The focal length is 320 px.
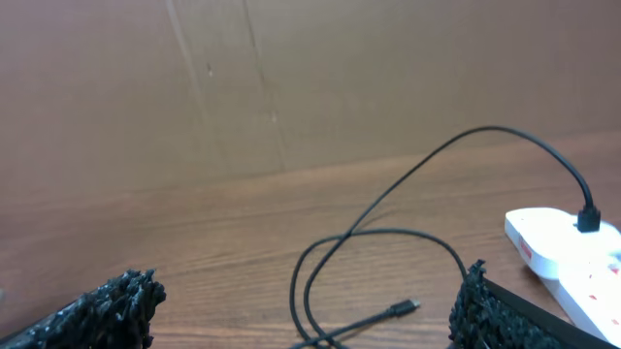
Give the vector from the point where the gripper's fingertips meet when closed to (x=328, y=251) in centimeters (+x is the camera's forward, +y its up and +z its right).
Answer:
(30.4, -6.5, 2.6)

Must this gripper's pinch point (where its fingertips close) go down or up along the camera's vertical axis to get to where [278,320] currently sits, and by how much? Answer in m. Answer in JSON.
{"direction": "down", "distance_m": 0.115}

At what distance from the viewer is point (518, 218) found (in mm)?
337

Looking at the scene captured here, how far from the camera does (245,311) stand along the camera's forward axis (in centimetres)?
33.8

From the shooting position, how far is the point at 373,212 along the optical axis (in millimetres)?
457

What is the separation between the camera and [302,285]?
35.4cm

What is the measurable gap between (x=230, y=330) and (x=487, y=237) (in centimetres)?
30.2

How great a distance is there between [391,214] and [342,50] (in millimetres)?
299

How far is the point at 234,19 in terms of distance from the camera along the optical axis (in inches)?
21.89

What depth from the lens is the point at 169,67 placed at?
60.8cm

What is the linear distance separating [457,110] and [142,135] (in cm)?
63.8

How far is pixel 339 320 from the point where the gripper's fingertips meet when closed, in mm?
237

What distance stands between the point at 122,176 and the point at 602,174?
2.908 ft

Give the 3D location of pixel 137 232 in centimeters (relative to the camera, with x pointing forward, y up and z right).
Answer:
(55.5, -10.5, -30.2)

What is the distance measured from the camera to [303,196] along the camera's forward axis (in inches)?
21.49

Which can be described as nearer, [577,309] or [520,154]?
[577,309]

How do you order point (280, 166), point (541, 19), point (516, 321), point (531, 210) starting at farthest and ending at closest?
point (280, 166) → point (541, 19) → point (531, 210) → point (516, 321)

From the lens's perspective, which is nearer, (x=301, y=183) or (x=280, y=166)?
(x=301, y=183)

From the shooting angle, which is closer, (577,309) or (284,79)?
(577,309)

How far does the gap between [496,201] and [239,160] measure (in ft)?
1.553

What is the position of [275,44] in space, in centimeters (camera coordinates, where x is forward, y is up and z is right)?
(56.2, 23.1, -5.8)

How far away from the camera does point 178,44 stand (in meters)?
0.587

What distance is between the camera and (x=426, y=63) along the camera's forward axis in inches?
21.18

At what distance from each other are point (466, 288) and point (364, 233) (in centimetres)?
33.1

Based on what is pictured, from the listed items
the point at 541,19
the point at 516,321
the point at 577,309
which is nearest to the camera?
the point at 516,321

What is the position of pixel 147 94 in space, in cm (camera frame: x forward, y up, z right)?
(63.7, 16.0, -32.5)

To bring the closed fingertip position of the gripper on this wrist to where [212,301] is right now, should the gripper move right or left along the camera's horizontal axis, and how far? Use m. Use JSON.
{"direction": "left", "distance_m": 0.109}
